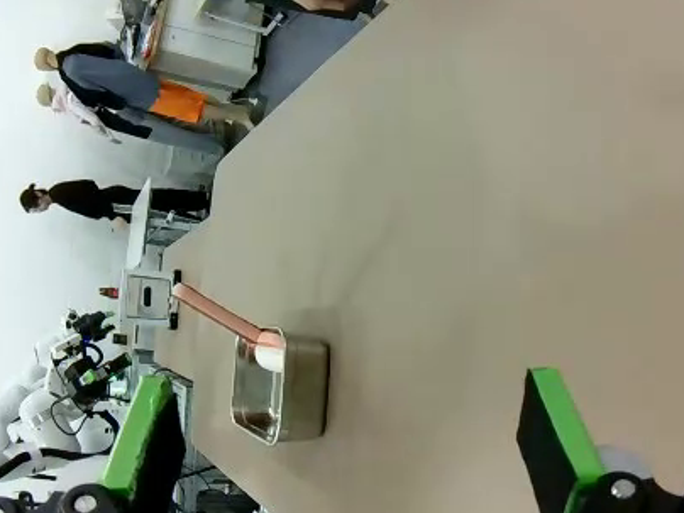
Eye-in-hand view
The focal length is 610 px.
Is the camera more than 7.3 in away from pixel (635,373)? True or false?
true
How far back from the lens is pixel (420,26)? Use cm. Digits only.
57.5
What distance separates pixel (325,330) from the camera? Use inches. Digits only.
26.5
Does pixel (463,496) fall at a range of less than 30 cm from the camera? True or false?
false
